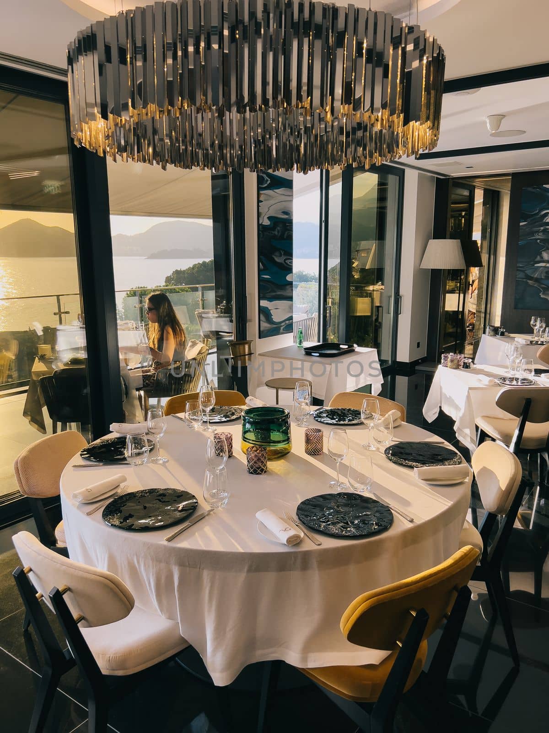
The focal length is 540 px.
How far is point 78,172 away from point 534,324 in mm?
4851

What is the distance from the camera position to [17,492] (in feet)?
11.5

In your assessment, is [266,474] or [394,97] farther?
[266,474]

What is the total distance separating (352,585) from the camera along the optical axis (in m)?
1.62

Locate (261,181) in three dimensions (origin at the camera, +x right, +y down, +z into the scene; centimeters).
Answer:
(-11, -168, 491)

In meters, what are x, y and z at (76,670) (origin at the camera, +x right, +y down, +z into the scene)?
(-0.79, 1.21, 2.15)

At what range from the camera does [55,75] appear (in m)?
3.26

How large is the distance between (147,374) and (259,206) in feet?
6.24

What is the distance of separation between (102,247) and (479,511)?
3.07 m

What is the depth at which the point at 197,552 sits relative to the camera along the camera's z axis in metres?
1.57

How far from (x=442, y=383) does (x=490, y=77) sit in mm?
2343

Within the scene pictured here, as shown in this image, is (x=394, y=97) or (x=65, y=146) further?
(x=65, y=146)

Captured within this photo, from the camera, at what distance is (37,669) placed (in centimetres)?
216

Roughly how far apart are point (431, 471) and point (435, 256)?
6.29m

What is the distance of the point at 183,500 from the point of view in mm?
1863

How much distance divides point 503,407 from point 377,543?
2.32m

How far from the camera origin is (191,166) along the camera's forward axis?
2332 mm

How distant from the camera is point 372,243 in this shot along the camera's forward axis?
708 cm

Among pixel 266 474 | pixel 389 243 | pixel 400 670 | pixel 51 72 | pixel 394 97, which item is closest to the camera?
pixel 400 670

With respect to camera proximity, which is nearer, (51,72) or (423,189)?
(51,72)

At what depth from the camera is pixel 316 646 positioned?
1.60 meters

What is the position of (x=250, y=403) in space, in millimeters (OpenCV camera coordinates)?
(-130, 196, 2875)

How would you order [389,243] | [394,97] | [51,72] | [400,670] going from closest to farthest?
[400,670]
[394,97]
[51,72]
[389,243]
